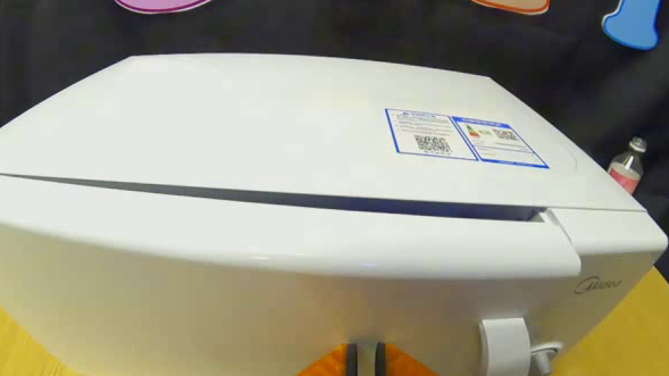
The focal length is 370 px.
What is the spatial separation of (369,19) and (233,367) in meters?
0.476

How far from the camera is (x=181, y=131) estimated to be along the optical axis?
0.512ft

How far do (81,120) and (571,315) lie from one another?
279 millimetres

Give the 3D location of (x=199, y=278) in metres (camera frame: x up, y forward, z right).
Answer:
(-0.033, 0.108, -0.044)

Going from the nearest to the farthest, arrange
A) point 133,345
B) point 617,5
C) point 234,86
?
point 133,345 < point 234,86 < point 617,5

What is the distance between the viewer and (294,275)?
104 millimetres

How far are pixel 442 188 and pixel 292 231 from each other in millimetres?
60

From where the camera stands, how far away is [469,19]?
433 mm

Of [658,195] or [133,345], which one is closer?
[133,345]

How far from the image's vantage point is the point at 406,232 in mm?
110

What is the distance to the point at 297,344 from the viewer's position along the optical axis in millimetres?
133

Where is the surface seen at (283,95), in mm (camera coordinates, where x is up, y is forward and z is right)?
(60, 203, -30)

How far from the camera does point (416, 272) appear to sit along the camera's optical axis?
0.103 m

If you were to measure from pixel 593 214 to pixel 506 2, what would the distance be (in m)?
0.440

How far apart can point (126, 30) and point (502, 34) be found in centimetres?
58.3

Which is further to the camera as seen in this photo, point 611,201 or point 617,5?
point 617,5

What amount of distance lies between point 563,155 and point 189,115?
20.1cm

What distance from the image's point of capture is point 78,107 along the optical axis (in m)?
0.180

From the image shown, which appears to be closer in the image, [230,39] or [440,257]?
[440,257]

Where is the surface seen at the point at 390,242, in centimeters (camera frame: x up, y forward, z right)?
(-1.9, 10.6, 1.7)

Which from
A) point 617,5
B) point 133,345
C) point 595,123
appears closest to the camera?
point 133,345

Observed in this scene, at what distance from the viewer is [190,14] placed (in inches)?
17.96

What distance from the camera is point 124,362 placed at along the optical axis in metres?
0.169
